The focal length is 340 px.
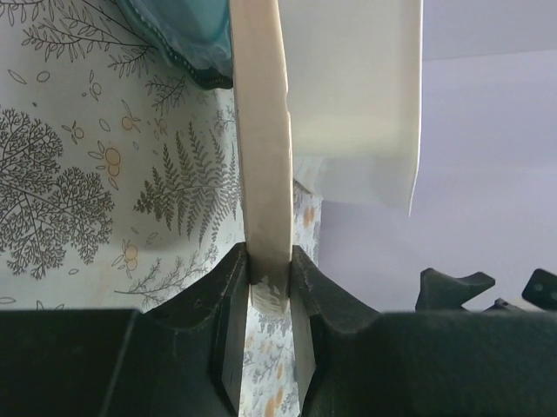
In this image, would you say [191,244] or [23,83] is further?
[191,244]

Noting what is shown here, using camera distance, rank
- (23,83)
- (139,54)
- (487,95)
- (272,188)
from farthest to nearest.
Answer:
(487,95) → (139,54) → (23,83) → (272,188)

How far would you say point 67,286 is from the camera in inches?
6.75

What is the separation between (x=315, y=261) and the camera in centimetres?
68.0

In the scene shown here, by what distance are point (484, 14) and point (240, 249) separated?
0.649m

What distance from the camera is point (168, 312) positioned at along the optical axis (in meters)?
0.076

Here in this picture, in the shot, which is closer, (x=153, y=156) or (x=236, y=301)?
(x=236, y=301)

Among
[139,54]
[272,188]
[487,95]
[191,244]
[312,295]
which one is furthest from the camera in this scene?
[487,95]

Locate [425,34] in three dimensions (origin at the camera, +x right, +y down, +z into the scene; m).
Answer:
(0.279, -0.323, 0.614)

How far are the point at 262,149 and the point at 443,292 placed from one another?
1.078 ft

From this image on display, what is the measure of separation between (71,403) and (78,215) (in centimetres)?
17.1

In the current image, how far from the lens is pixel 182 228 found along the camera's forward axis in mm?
262

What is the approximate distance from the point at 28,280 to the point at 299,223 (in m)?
0.440

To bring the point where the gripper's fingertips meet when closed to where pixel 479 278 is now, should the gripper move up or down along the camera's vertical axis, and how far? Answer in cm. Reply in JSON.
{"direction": "down", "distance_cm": 6.0}

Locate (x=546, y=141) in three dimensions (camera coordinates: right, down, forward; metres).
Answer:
(0.506, -0.130, 0.622)

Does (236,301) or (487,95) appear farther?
(487,95)

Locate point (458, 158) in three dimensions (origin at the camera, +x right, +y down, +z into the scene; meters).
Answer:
(0.368, -0.105, 0.669)

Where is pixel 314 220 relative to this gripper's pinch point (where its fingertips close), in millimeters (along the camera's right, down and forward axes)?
(84, -2, 507)

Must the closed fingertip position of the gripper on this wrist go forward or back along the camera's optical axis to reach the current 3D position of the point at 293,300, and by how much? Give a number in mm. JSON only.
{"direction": "back", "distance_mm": 21}

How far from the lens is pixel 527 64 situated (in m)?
0.651

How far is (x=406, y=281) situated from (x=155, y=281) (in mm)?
565

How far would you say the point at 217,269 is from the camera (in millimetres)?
110

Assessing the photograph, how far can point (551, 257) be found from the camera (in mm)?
597

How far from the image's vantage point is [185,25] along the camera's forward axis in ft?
0.792

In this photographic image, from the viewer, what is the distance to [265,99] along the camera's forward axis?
4.24 inches

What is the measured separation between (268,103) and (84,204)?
0.126 metres

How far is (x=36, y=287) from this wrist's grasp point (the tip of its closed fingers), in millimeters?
110
